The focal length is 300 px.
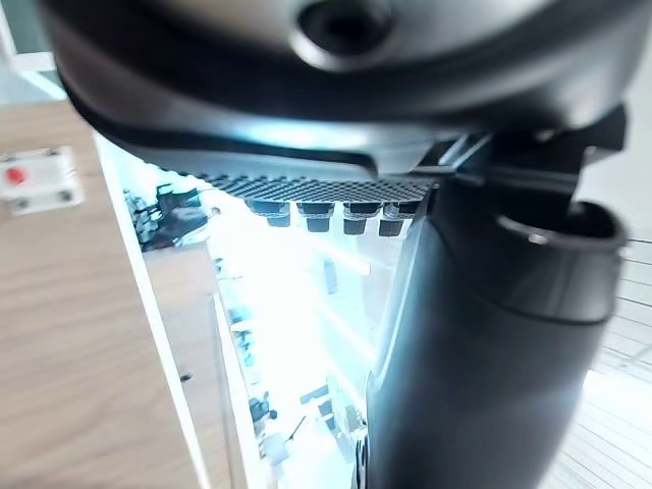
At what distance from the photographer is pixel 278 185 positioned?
76mm

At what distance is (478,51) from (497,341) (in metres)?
0.04

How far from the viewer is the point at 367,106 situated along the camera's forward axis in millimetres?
41

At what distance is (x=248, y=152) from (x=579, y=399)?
7.1 cm

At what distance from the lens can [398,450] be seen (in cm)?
6.5

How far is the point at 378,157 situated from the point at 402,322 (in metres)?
0.03

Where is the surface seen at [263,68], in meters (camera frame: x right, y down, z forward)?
(-0.010, -0.025, 0.039)

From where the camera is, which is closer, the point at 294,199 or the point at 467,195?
the point at 467,195

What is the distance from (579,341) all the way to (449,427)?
2.8cm

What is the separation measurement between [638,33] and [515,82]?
0.01 metres

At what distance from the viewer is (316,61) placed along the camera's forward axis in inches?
1.52

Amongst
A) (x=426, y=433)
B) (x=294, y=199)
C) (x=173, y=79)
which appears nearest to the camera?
(x=173, y=79)

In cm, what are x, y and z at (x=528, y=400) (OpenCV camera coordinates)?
(3.2, 2.3, 5.1)

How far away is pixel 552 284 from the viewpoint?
4.3 centimetres

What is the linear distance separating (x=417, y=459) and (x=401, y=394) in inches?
0.56

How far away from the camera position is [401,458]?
6.5cm

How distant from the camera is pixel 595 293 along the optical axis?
0.140 feet

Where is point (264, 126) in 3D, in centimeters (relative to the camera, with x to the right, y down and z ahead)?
(-1.1, -2.0, 4.5)

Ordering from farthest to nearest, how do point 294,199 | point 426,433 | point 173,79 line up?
point 294,199 → point 426,433 → point 173,79

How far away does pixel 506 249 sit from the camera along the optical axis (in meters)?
0.04

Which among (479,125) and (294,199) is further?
(294,199)

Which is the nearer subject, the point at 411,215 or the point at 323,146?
the point at 323,146

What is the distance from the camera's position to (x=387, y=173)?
0.198 ft
